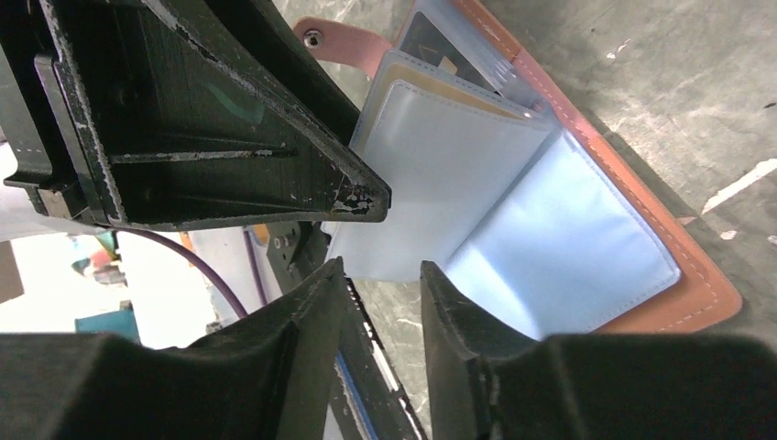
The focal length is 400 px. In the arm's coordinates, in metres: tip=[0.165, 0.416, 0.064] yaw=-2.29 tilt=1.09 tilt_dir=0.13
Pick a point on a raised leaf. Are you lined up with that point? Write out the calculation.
Raised leaf: pixel (449, 175)
Spot straight below the gripper: (457, 249)
Offset right in the picture: about 0.014 m (measured parallel to the ground, though from here the point appears left of the landing spot)
Offset up in the picture: about 0.035 m
Picture right, in the arm's axes = (cos(yaw), sin(yaw)) = (cos(-2.29), sin(-2.29)) = (-0.659, -0.752)
Picture up, in the arm's axes = (-sin(yaw), cos(yaw)) = (0.752, -0.659)
Move = offset right * picture right + offset up * picture up = 0.014 * (-0.659, -0.752) + 0.035 * (0.752, -0.659) = (0.017, -0.034) m
Goal = tip + move = (0.165, 0.416) + (0.017, -0.034) = (0.182, 0.382) m
Length of the move = sqrt(0.017^2 + (-0.034)^2) = 0.038 m
Lined up (within 0.02 m)? 0.038 >= 0.02, so no
